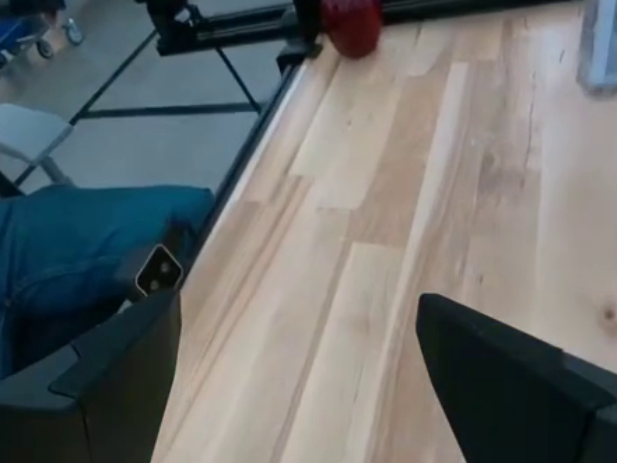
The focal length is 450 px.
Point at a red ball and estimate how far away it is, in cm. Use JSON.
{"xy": [350, 14], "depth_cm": 51.2}
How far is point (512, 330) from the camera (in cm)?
8.4
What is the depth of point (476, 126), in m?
0.413
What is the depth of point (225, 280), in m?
0.396
